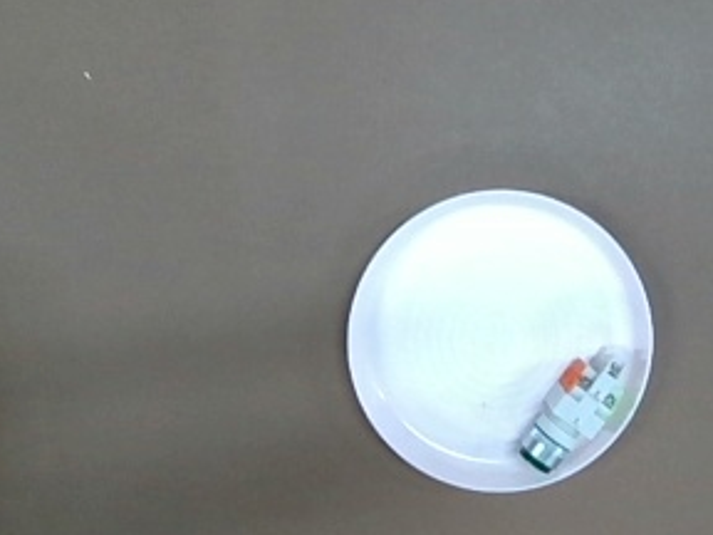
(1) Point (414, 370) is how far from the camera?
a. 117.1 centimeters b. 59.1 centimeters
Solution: b.
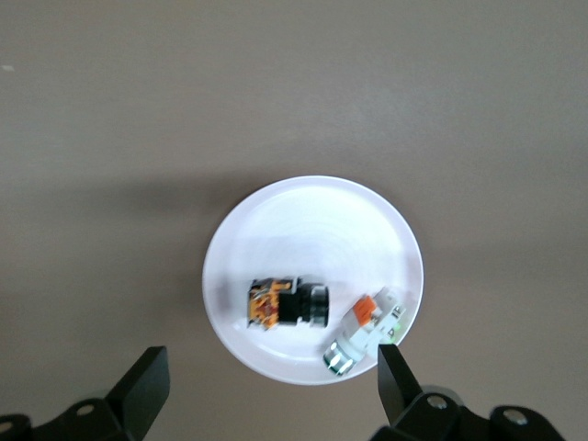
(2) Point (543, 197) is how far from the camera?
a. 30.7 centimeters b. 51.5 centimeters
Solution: a.
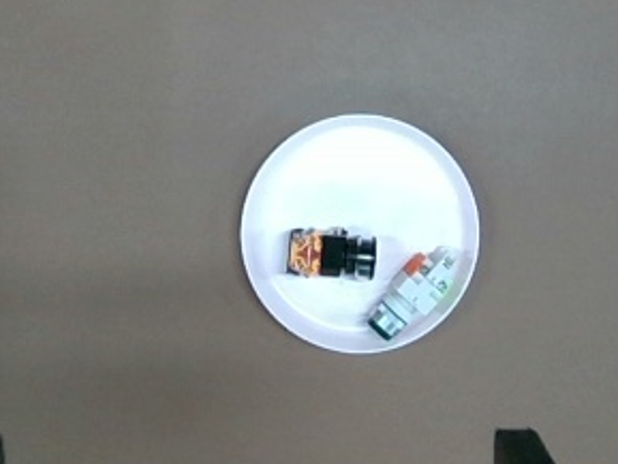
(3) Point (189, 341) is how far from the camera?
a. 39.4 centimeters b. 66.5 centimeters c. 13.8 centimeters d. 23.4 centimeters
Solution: b.
